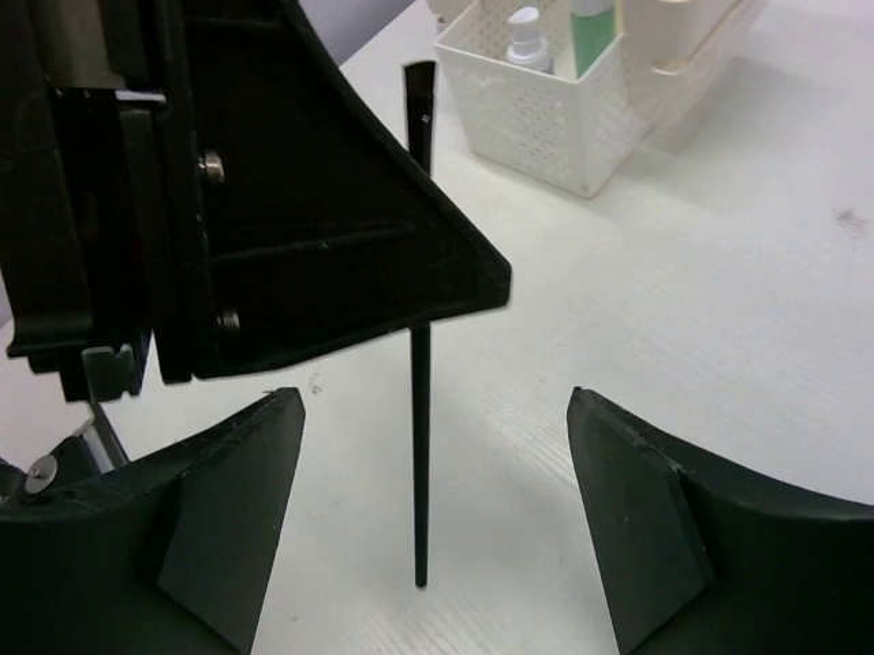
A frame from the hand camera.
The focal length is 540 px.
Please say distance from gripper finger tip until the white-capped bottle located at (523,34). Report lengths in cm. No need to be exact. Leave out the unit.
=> 28
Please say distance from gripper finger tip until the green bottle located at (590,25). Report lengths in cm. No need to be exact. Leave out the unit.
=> 34
